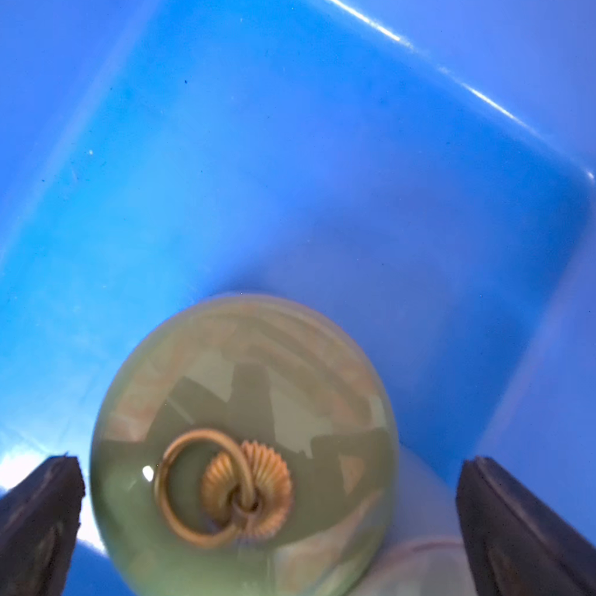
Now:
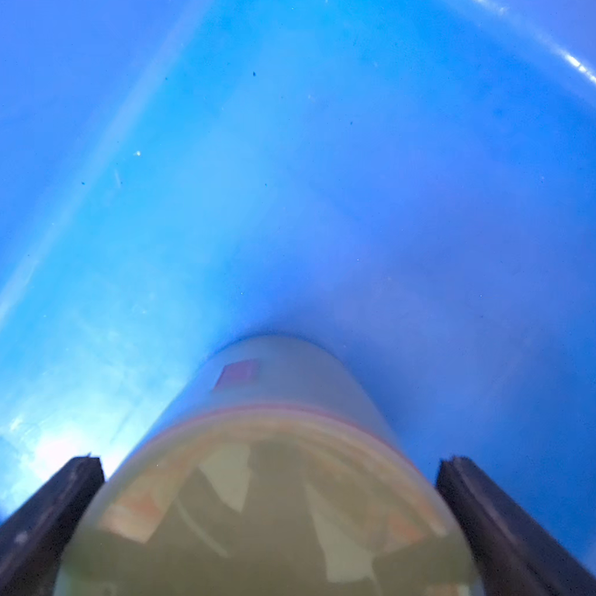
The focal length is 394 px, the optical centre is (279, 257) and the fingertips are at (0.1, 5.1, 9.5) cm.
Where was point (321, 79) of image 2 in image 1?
[242, 83]
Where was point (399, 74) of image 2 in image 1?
[305, 77]
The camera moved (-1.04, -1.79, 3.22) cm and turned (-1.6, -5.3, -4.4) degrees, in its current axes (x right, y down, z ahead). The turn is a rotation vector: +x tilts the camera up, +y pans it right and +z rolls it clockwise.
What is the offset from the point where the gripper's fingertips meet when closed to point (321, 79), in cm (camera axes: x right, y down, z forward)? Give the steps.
In image 1: (242, 83)
Lens distortion: small
Without the rotation = (242, 83) rotated by (1.6, 5.3, 4.4) degrees = (292, 69)
Disparity in x = 292 - 321 = -29 px
Pixels from centre = 292 - 279 = 13 px
Depth = (focal length · move right - pixels from centre · move ahead) / disparity = (394 · (-1.04) - 13 · 3.22) / (-29) = (-409.76 - 41.86) / (-29) = -451.62 / (-29) = 15.6 cm
Right of the camera ≈ 1.7 cm
Down from the camera ≈ -6.6 cm
Offset = (right, down, depth) - fingertips = (1.7, -6.6, 15.6) - (0.1, 5.1, 9.5) = (1.6, -11.7, 6.1) cm
Would the fingertips close on that exact spot? no
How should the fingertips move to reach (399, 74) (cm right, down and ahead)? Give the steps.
In image 1: (305, 77)
Lens distortion: small
Without the rotation = (305, 77) rotated by (1.6, 5.3, 4.4) degrees = (357, 65)
Disparity in x = 357 - 399 = -42 px
Pixels from centre = 357 - 279 = 78 px
Depth = (focal length · move right - pixels from centre · move ahead) / disparity = (394 · (-1.04) - 78 · 3.22) / (-42) = (-409.76 - 251.16) / (-42) = -660.92 / (-42) = 15.7 cm
Right of the camera ≈ 4.8 cm
Down from the camera ≈ -6.8 cm
Offset = (right, down, depth) - fingertips = (4.8, -6.8, 15.7) - (0.1, 5.1, 9.5) = (4.7, -11.9, 6.2) cm
Would the fingertips close on that exact spot? no
